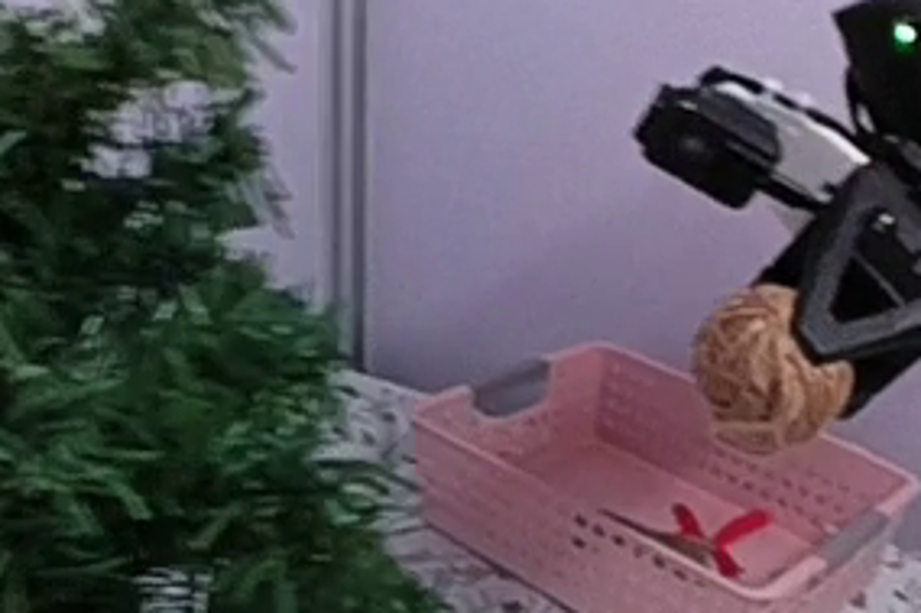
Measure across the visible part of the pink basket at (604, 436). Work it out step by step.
Actual size ~ 30.3 cm
Edges: (456, 392), (846, 604)
Apparent size = sqrt((846 - 456)**2 + (604 - 392)**2) = 444 px
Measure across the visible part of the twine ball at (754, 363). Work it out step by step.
Actual size ~ 5.4 cm
Edges: (714, 312), (812, 437)
Apparent size = sqrt((812 - 714)**2 + (437 - 312)**2) = 159 px
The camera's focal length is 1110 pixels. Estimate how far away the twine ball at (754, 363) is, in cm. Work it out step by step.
Distance from the camera = focal length * actual size / apparent size = 1110 * 5.4 / 159 = 37.7 cm
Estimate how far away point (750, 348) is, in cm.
35.3
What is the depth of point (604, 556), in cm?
64.1
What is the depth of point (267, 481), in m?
0.220
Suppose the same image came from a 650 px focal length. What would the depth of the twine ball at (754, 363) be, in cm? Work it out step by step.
Distance from the camera = focal length * actual size / apparent size = 650 * 5.4 / 159 = 22.1 cm
